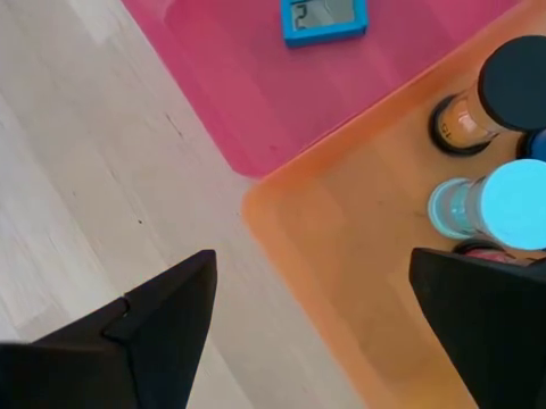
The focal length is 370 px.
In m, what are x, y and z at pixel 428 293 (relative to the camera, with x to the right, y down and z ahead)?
(0.041, 0.023, 0.096)

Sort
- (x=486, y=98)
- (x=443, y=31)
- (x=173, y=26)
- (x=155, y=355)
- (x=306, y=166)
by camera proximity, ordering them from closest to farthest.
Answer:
(x=155, y=355)
(x=486, y=98)
(x=306, y=166)
(x=443, y=31)
(x=173, y=26)

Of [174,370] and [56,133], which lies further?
[56,133]

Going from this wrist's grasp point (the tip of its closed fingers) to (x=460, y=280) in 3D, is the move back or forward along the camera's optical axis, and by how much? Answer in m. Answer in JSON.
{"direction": "back", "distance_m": 0.028}

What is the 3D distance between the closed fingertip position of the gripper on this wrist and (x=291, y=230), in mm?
178

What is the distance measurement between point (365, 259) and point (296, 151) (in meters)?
0.099

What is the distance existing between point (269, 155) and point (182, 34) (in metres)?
0.124

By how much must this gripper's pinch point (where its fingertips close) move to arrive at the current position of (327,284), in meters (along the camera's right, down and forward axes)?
(0.028, 0.043, 0.174)

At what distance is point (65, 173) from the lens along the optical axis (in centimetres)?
31.5

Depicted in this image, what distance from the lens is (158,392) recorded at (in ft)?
0.230

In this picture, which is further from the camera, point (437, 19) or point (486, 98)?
point (437, 19)

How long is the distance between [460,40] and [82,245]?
1.119ft

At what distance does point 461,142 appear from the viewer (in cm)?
25.2

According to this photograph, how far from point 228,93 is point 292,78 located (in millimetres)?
53

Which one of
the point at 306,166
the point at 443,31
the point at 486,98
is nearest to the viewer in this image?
the point at 486,98

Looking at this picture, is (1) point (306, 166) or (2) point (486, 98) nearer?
(2) point (486, 98)

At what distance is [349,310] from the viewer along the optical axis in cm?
28.0

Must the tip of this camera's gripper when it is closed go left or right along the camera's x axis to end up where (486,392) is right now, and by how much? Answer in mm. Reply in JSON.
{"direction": "right", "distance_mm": 30}

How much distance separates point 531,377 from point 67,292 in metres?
0.332

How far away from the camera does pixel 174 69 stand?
30.4cm

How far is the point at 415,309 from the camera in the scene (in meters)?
0.273

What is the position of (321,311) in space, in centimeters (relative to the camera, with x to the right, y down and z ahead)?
(3.7, 8.3, 28.3)

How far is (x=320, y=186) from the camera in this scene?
28.4cm

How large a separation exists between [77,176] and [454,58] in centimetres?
29.6

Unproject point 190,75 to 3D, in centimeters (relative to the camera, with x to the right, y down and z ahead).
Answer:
(-6.7, -10.5, 30.2)

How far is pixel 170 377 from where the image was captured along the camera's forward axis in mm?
75

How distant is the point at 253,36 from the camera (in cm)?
29.6
